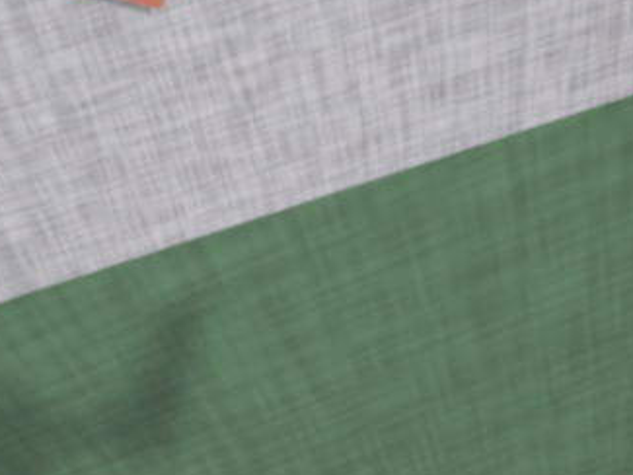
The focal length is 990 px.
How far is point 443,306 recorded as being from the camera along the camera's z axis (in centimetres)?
36.8

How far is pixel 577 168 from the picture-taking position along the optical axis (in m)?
0.343

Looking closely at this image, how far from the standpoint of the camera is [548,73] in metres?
0.312

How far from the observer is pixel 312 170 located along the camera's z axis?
0.308m

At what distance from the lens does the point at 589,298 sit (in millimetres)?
391

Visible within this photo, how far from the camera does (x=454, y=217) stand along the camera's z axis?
34.1cm

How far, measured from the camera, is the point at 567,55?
0.310 meters

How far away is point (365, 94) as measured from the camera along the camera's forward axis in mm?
296
